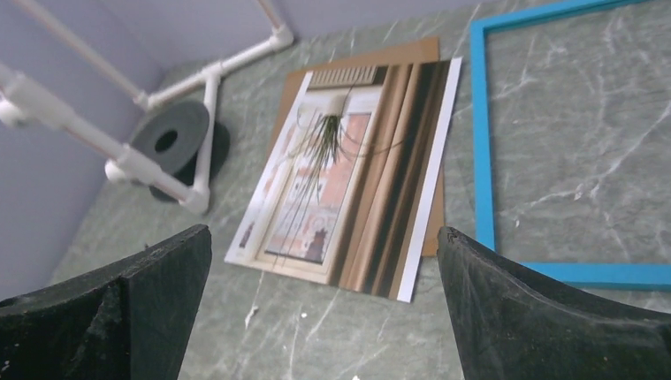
Question: Estimate the true distance between the spot at (293, 361) and the spot at (331, 29). Give it in cm. Format: JSON
Answer: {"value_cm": 64.0}

Question: Estimate the true distance between the spot at (628, 82) and the spot at (255, 115). Give it in cm. Format: JSON
Answer: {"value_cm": 60.5}

Question: Estimate the true distance between the spot at (635, 168) and the spot at (642, 317). Give it in cm. Format: JSON
Answer: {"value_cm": 47.6}

Question: I want to know how far the spot at (331, 29) is from the camera. Give it in cm. Format: JSON
Answer: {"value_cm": 80.3}

Question: Is the spot at (293, 361) nearer than 120cm to the camera or not? Format: JSON
Answer: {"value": true}

